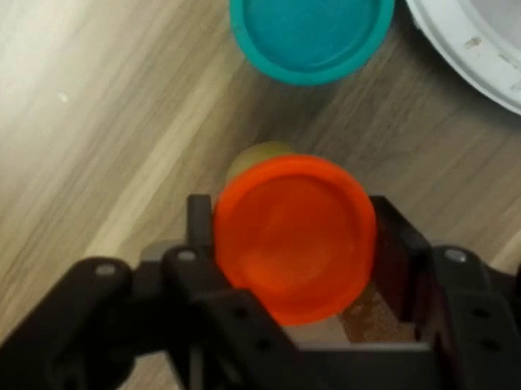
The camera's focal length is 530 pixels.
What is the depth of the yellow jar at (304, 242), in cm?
15.5
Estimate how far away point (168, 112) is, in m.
0.23
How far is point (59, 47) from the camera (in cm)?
22.0
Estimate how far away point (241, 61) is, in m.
0.22
